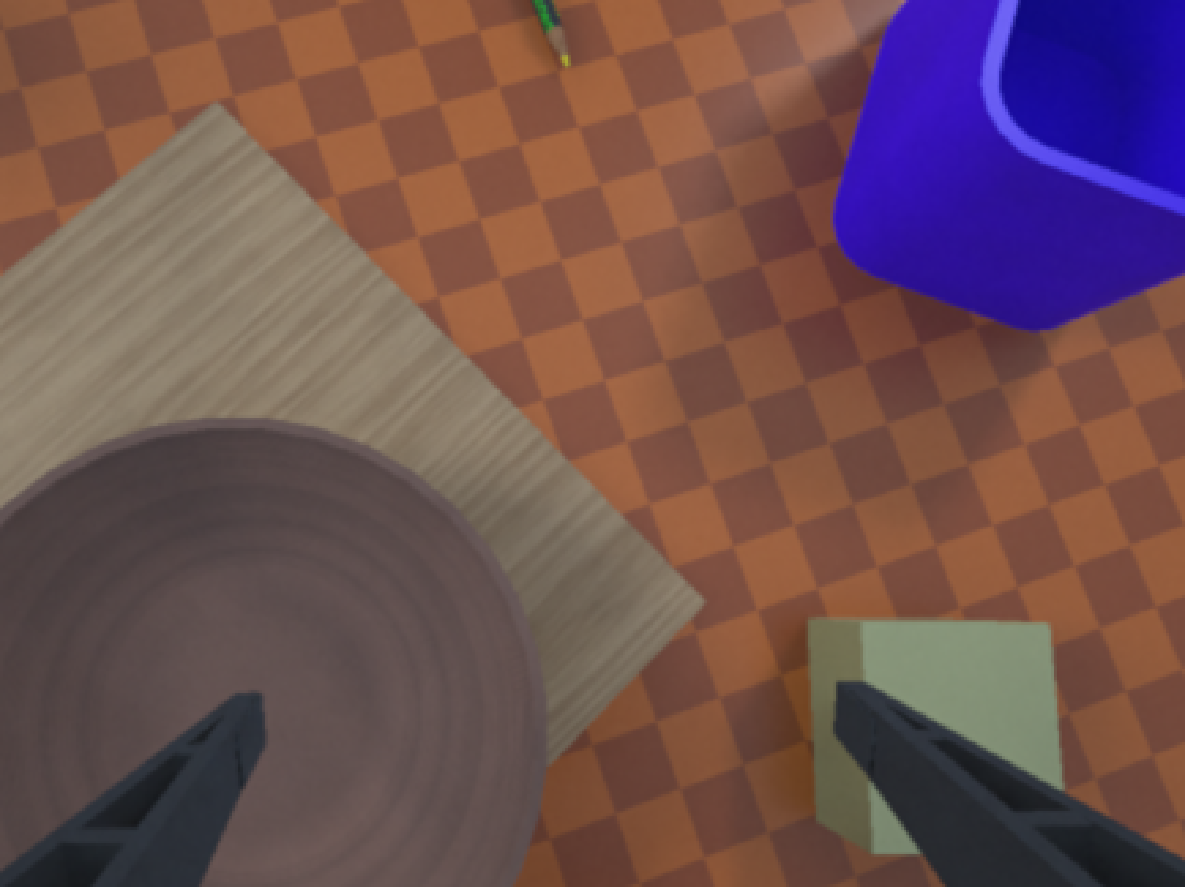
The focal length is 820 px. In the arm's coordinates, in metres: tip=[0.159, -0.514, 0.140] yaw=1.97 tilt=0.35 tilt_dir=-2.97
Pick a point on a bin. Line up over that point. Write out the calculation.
Bin: at (1101, 96)
Going straight down, the gripper lands at: (516, 679)
Error right in the picture: about 0.213 m
Error up in the picture: about 0.190 m
Picture right, in the arm's axes = (cos(yaw), sin(yaw)) = (cos(1.97), sin(1.97)) = (-0.389, 0.921)
Picture up, in the arm's axes = (-sin(yaw), cos(yaw)) = (-0.921, -0.389)
Move = error right * picture right + error up * picture up = 0.213 * (-0.389, 0.921) + 0.190 * (-0.921, -0.389) = (-0.258, 0.122) m
Target = tip + move = (0.159, -0.514) + (-0.258, 0.122) = (-0.099, -0.392) m
Length of the move = sqrt((-0.258)^2 + 0.122^2) = 0.285 m
Already lined up (within 0.02 m)? 0.285 >= 0.02, so no
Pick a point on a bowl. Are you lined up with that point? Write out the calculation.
Bowl: at (203, 615)
Going straight down, the gripper lands at: (516, 679)
Error right in the picture: about -0.088 m
Error up in the picture: about 0.018 m
Picture right, in the arm's axes = (cos(yaw), sin(yaw)) = (cos(1.97), sin(1.97)) = (-0.389, 0.921)
Picture up, in the arm's axes = (-sin(yaw), cos(yaw)) = (-0.921, -0.389)
Move = error right * picture right + error up * picture up = -0.088 * (-0.389, 0.921) + 0.018 * (-0.921, -0.389) = (0.018, -0.088) m
Target = tip + move = (0.159, -0.514) + (0.018, -0.088) = (0.177, -0.602) m
Length of the move = sqrt(0.018^2 + (-0.088)^2) = 0.090 m
Lined up (within 0.02 m)? 0.090 >= 0.02, so no
